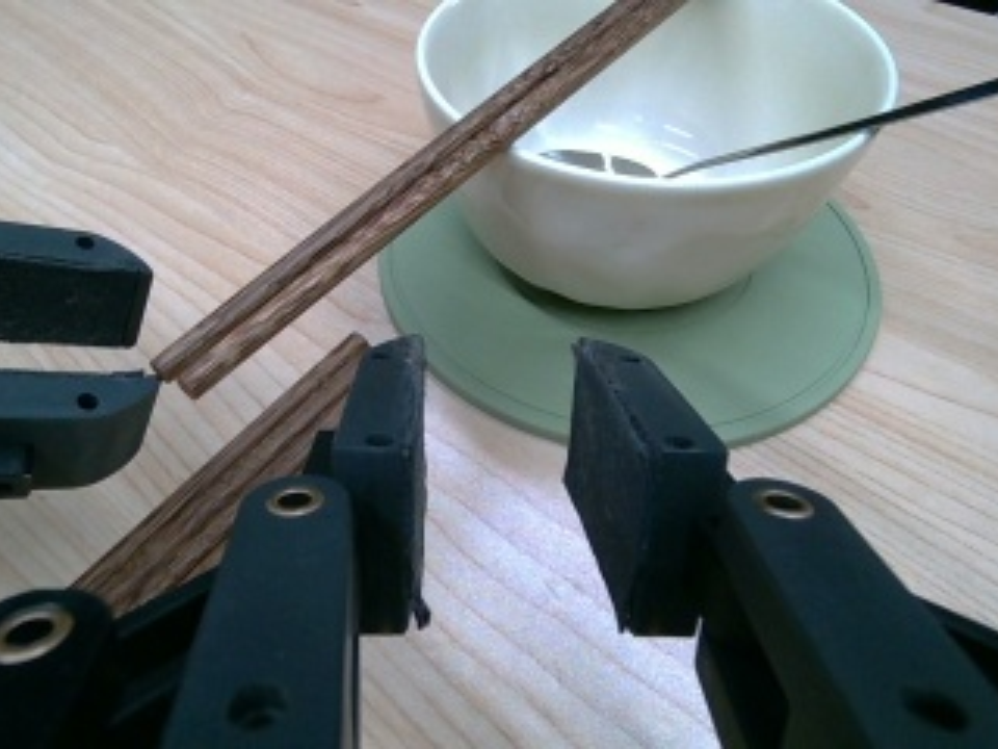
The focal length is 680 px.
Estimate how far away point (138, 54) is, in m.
0.329
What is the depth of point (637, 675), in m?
0.147
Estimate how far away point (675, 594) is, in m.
0.075
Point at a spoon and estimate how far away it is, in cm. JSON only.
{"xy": [846, 129], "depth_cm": 15.1}
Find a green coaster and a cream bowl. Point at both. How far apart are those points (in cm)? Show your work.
Green coaster: pixel (759, 351), depth: about 19.5 cm
Cream bowl: pixel (756, 70), depth: about 20.8 cm
Gap across the image: about 8.7 cm
Depth gap = 20.8 - 19.5 = 1.3 cm
Total distance = sqrt(gap across the image^2 + depth gap^2) = sqrt(8.7^2 + 1.3^2) = 8.8 cm
